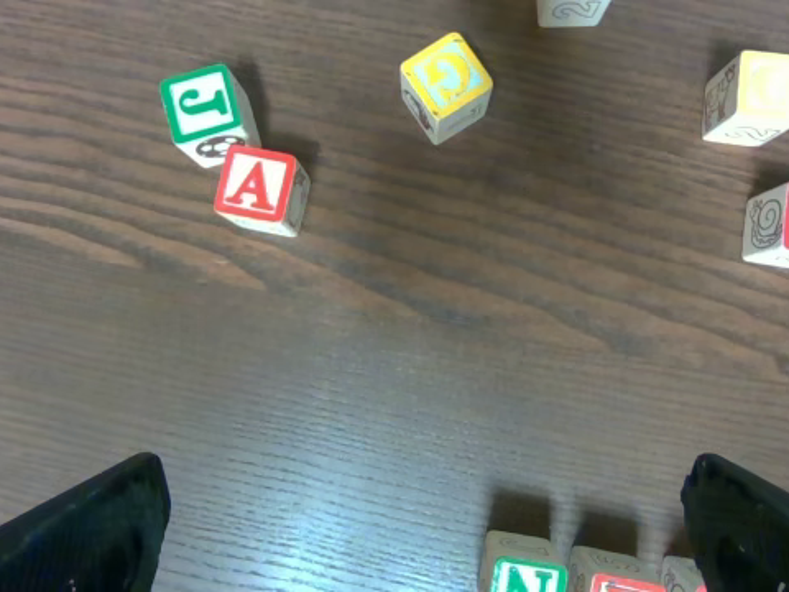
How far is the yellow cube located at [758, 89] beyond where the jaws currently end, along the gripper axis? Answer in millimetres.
172 millimetres.
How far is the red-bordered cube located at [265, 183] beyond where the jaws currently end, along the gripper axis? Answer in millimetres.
150 millimetres.
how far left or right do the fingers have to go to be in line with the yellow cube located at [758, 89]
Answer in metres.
Right: 0.14 metres.
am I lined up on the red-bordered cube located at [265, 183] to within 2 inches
No.
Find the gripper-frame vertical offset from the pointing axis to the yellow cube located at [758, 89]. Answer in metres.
Up: 0.05 metres.
